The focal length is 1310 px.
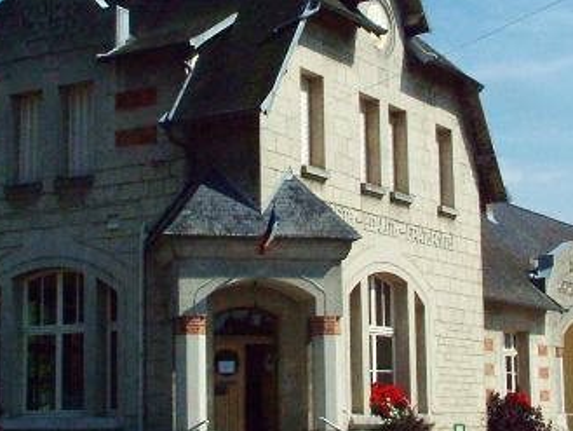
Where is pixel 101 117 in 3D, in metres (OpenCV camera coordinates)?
(-3.18, -1.68, 22.61)

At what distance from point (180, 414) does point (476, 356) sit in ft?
28.9

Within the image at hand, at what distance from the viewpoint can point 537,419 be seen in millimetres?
28141

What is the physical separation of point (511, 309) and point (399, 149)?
22.9 feet

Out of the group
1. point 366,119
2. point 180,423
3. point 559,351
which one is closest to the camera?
point 180,423

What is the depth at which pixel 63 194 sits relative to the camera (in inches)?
897

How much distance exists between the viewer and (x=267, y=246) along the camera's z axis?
20.3 meters

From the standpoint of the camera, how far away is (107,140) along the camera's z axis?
2252 centimetres

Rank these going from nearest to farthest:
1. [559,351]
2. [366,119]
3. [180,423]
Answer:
[180,423] → [366,119] → [559,351]

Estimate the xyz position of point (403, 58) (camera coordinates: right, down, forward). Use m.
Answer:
(2.25, -3.03, 25.37)

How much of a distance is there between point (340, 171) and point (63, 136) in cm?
493

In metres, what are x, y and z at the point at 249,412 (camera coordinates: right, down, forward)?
(-0.62, 3.34, 22.35)

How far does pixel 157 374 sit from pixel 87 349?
5.57 ft

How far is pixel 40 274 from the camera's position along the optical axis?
2326 cm

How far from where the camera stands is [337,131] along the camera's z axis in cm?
2309

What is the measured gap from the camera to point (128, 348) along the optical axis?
21.6 meters

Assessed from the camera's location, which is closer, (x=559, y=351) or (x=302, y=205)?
(x=302, y=205)

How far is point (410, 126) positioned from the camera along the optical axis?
25467 millimetres

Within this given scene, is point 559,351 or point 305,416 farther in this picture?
point 559,351

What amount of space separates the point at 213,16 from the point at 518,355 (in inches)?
515

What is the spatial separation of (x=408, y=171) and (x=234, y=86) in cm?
530

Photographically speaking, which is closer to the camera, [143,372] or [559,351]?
[143,372]

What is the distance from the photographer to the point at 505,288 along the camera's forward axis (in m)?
30.5
